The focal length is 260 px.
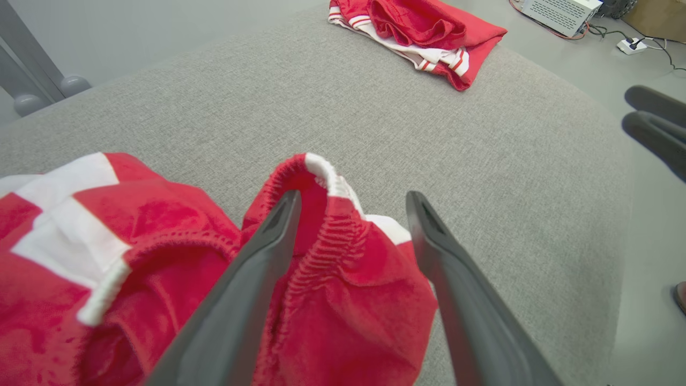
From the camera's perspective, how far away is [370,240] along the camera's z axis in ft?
0.357

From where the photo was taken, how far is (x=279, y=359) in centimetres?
10.0

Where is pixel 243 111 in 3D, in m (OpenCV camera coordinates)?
(-0.086, -0.063, 0.225)

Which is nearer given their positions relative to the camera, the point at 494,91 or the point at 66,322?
the point at 66,322

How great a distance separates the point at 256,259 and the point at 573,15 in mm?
1970

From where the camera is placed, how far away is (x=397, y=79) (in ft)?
0.932

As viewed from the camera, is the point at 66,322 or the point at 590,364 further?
the point at 590,364

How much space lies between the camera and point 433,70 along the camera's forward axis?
11.45 inches

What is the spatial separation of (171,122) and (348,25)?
0.254 metres

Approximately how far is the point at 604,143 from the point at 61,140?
0.541m

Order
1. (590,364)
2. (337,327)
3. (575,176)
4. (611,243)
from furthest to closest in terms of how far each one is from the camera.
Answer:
(575,176) > (611,243) > (590,364) > (337,327)

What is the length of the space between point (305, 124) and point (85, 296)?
177mm

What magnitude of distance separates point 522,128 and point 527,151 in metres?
0.034

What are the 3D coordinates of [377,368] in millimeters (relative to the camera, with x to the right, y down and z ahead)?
(14, 72, 100)

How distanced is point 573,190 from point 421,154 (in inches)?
6.19

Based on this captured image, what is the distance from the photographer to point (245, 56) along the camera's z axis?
28.0 cm

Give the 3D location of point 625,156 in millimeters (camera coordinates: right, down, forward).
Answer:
(340, -32, 298)

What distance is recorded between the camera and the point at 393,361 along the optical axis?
0.326 ft

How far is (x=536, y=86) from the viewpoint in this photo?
334mm

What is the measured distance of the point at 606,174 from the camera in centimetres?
27.0

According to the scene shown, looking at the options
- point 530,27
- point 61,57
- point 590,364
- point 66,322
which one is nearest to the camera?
point 66,322

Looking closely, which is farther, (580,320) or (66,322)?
(580,320)

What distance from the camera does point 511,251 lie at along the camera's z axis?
0.626ft
